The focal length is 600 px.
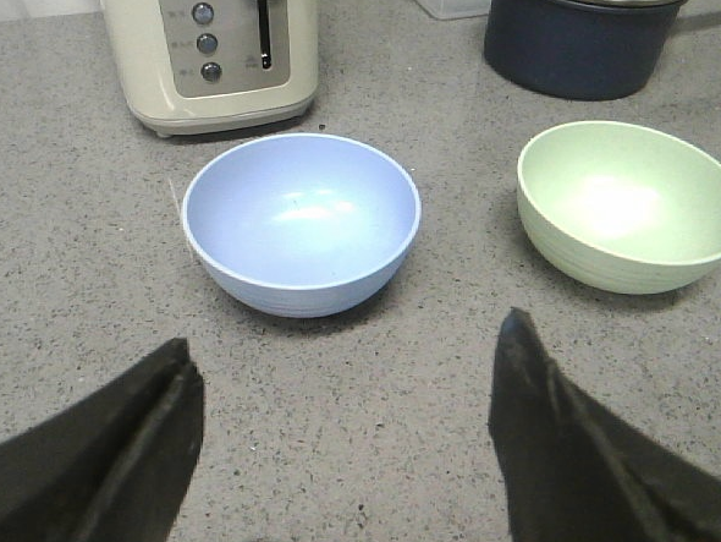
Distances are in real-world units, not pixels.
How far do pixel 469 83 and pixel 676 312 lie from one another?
0.912ft

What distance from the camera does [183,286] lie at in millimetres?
365

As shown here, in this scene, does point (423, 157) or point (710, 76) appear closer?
point (423, 157)

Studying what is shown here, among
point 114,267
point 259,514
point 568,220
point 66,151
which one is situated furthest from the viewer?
point 66,151

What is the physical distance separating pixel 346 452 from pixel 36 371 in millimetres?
169

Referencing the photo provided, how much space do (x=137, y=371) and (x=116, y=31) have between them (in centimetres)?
37.4

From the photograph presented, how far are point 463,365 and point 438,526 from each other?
0.09 m

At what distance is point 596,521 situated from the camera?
0.260 feet

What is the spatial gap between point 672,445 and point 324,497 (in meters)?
0.17

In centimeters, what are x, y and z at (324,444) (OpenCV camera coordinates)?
(-1.8, 8.5, 29.7)

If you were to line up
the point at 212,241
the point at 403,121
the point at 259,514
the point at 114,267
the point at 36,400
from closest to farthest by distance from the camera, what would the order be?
1. the point at 259,514
2. the point at 36,400
3. the point at 212,241
4. the point at 114,267
5. the point at 403,121

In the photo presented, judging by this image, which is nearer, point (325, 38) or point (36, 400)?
point (36, 400)

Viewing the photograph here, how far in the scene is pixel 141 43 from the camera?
1.301 feet

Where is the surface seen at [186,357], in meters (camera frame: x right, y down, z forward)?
(-0.030, 0.015, 0.104)

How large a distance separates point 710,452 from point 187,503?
0.25m

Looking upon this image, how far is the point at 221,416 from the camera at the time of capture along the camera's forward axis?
30.6cm

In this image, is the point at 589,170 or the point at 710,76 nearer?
the point at 589,170

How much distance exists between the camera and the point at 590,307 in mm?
362

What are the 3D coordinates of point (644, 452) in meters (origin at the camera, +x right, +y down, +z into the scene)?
(0.036, 0.023, 0.078)

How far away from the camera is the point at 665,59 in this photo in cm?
58.4

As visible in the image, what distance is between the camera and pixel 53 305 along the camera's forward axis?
350 millimetres

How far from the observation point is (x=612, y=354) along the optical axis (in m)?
0.34

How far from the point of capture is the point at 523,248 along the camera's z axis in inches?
15.56
